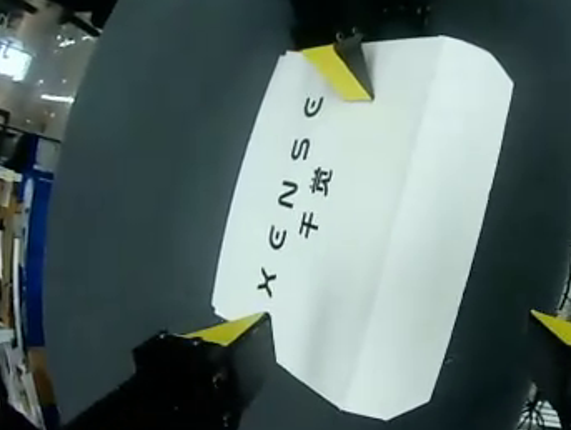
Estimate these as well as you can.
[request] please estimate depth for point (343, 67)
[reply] That's 15.7cm.
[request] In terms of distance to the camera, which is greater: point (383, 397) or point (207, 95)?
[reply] That would be point (207, 95).
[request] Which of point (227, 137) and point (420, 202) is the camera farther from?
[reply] Point (227, 137) is more distant.
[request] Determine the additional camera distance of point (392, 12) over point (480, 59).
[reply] Depth difference is 10.7cm.
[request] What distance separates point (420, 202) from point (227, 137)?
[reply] 22.0cm
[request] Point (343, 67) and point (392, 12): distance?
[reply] roughly 15.1cm
